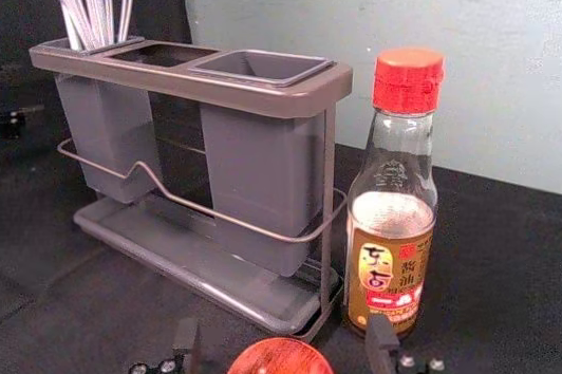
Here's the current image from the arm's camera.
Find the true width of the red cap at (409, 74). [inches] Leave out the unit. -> 1.1
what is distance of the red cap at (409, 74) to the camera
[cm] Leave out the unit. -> 18.0
